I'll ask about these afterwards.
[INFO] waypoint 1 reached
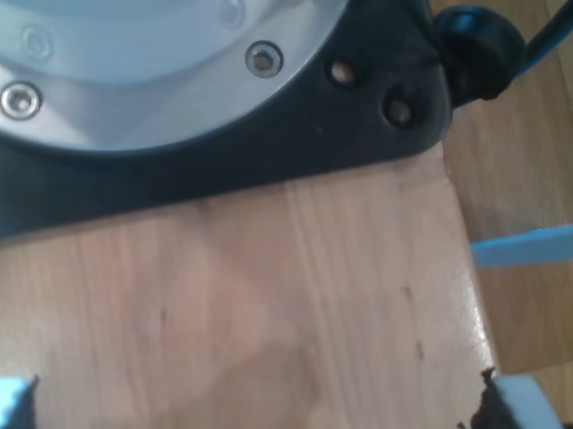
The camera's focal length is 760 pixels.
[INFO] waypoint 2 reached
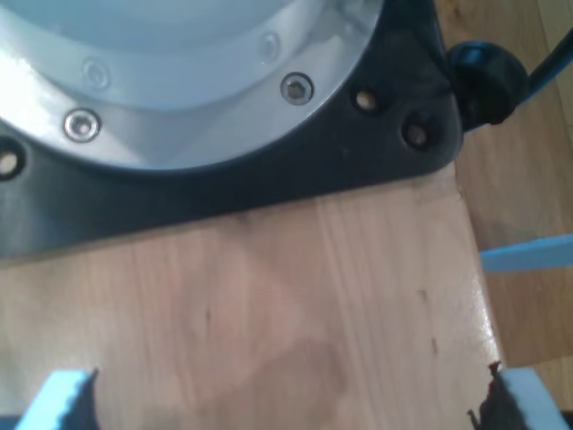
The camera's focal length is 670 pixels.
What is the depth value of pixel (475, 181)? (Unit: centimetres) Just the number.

107.6

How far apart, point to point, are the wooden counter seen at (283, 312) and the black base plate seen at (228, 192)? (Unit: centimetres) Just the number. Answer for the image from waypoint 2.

3.8

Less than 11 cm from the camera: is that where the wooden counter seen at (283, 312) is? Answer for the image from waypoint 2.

Nope

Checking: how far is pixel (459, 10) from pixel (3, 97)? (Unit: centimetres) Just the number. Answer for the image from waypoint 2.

106.3

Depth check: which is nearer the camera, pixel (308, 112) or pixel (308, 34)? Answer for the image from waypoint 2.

pixel (308, 34)

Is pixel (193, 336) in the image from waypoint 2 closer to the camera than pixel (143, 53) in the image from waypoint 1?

Nope

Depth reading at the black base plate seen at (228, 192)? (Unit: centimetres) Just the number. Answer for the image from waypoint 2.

16.7

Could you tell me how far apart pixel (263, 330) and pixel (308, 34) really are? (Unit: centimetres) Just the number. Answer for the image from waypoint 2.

8.7

